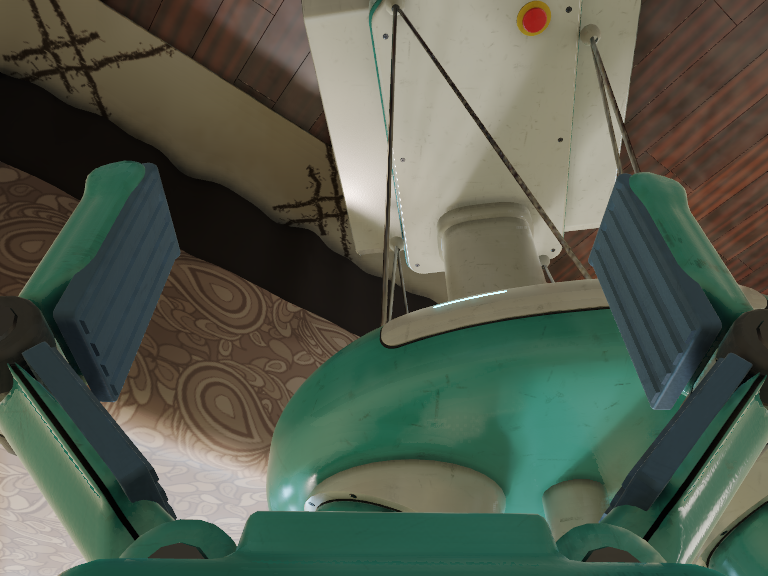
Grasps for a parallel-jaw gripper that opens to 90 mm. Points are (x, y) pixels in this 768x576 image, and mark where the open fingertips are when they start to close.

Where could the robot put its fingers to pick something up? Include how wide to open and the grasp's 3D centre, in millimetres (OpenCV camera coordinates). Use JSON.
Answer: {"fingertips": [[515, 30], [552, 6]], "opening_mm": 56, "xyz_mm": [210, -377, 842]}

